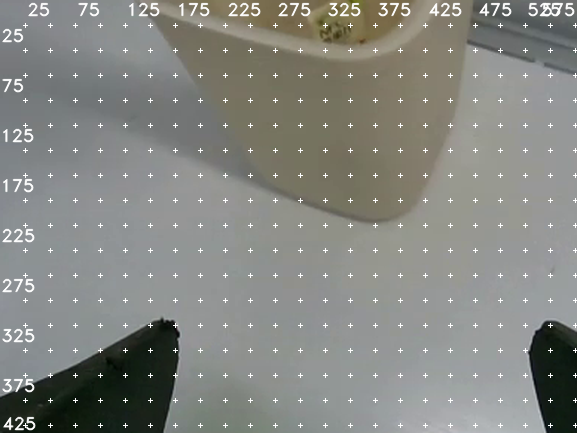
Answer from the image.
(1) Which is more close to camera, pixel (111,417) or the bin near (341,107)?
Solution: Going with pixel (111,417).
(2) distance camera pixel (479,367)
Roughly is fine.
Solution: The camera is 0.49 m from pixel (479,367).
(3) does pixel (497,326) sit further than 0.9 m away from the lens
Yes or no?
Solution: No.
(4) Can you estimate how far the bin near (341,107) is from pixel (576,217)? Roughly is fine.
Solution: Around 0.29 m, point to point.
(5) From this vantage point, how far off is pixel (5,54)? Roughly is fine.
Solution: About 0.76 m from the camera.
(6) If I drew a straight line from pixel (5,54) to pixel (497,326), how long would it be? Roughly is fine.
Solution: About 0.66 m, straight-line.
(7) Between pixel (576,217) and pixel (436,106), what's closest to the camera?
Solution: Pixel (436,106), I think.
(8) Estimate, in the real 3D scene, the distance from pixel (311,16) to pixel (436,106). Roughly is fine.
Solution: Roughly 0.13 m.
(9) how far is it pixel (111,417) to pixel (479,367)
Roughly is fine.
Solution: I'd say 0.44 m.
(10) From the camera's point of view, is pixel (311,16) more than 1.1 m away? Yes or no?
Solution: No.
